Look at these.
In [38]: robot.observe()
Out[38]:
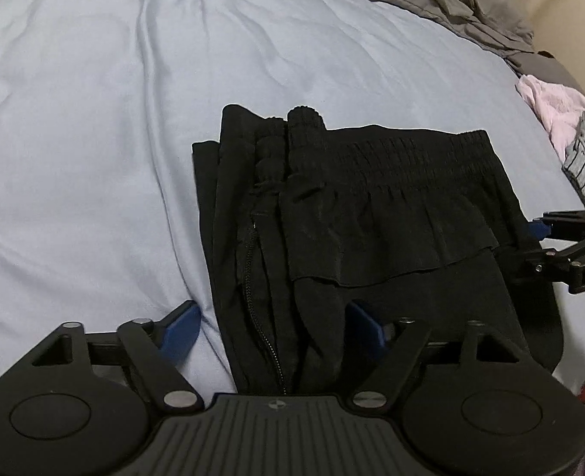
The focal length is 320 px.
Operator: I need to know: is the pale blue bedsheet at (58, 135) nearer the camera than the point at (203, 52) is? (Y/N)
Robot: Y
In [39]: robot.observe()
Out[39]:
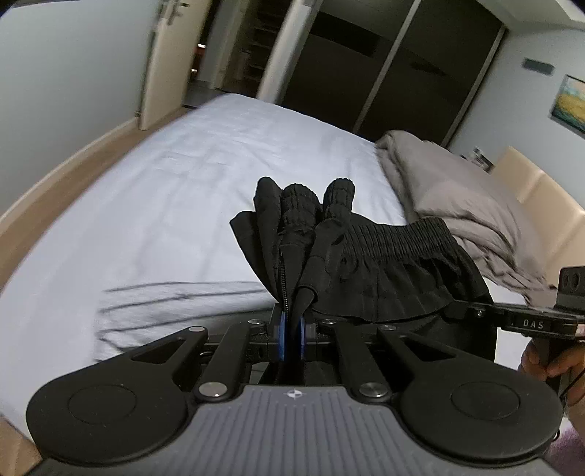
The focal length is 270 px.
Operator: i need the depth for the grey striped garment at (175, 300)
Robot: Looking through the camera, the grey striped garment at (175, 300) is about 11.4 inches away.
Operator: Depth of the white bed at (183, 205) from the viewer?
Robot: In camera coordinates, the white bed at (183, 205) has a depth of 22.2 inches.
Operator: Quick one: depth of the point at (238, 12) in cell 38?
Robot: In camera coordinates, the point at (238, 12) in cell 38 has a depth of 10.9 inches.
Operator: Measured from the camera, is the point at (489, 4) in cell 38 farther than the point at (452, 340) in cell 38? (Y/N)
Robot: Y
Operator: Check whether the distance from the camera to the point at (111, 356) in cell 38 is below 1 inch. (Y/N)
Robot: N
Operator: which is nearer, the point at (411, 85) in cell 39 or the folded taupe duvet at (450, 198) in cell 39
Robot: Between the folded taupe duvet at (450, 198) in cell 39 and the point at (411, 85) in cell 39, the nearer to the camera turns out to be the folded taupe duvet at (450, 198) in cell 39.
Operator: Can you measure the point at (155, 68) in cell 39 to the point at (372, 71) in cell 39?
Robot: distance from the point at (155, 68) in cell 39 to the point at (372, 71) in cell 39 is roughly 71.4 inches
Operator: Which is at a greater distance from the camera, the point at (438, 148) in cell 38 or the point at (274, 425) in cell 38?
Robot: Comparing the point at (438, 148) in cell 38 with the point at (274, 425) in cell 38, the object at greater depth is the point at (438, 148) in cell 38.
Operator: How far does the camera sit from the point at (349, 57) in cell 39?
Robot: Relative to the camera, the point at (349, 57) in cell 39 sits at a depth of 77.6 inches.
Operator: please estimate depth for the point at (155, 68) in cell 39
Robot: The point at (155, 68) in cell 39 has a depth from the camera of 57.0 inches.
